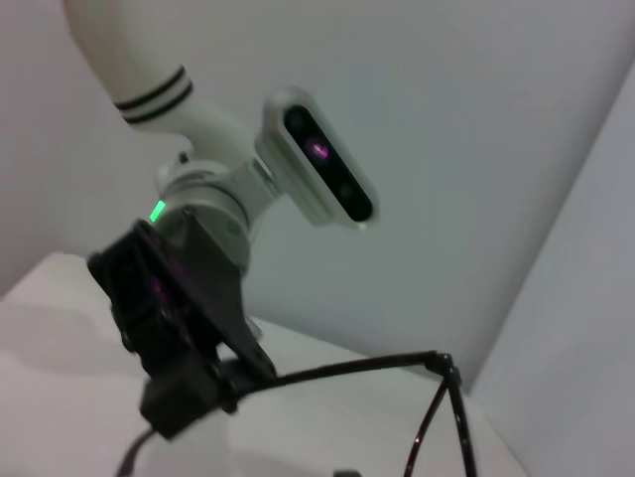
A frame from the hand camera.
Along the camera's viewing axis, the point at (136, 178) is 723 mm out.
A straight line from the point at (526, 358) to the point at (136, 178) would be 543 mm long.
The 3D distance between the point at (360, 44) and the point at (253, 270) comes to 316 mm.
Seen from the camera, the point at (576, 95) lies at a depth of 800 mm.
